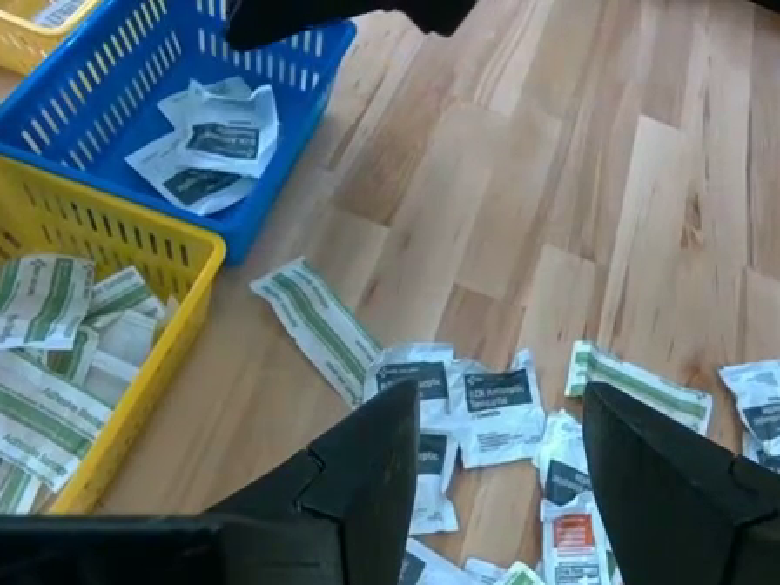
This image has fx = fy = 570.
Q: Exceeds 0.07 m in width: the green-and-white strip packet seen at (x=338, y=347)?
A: No
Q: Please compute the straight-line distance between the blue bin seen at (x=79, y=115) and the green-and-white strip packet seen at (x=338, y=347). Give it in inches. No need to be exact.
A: 7 in
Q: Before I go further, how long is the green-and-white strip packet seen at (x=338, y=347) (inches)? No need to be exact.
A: 3 in
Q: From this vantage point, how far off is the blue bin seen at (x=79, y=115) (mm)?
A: 271 mm
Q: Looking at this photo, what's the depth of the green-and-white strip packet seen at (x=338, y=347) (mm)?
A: 283 mm
